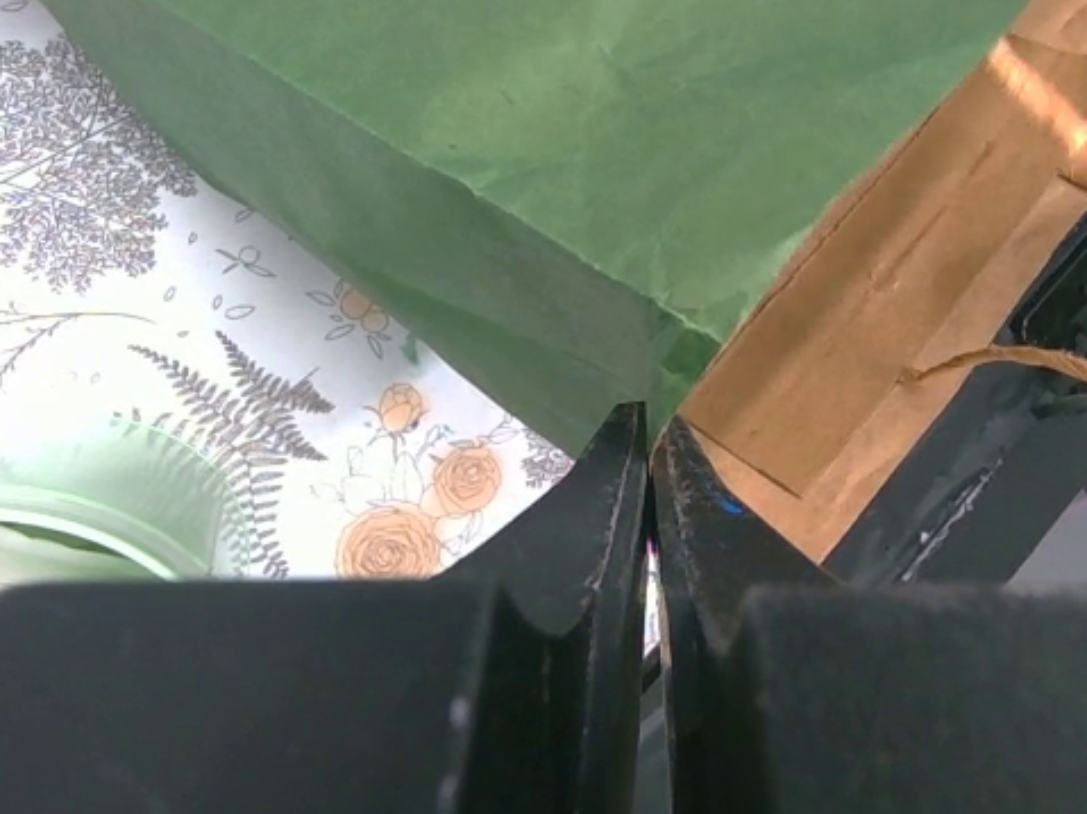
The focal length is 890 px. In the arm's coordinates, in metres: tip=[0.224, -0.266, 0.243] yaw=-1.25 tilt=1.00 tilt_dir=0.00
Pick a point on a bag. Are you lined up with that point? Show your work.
Bag: at (552, 46)
Going straight down, the gripper lands at: (408, 390)
Gap right in the picture ≈ -0.022 m (measured in the arm's xy plane; from this camera angle, the point appears right of the landing spot)
Gap up in the picture ≈ 0.058 m
Picture right, in the arm's axes = (cos(yaw), sin(yaw)) = (cos(-1.25), sin(-1.25)) = (0.315, -0.949)
Picture up, in the arm's axes = (-sin(yaw), cos(yaw)) = (0.949, 0.315)
Move = gap right × picture right + gap up × picture up = -0.022 × (0.315, -0.949) + 0.058 × (0.949, 0.315) = (0.048, 0.039) m
New position = tip + move = (0.224, -0.266) + (0.048, 0.039) = (0.272, -0.227) m
Length of the move = √(0.048² + 0.039²) = 0.062 m
Lined up (within 0.02 m)? 0.062 ≥ 0.02, so no
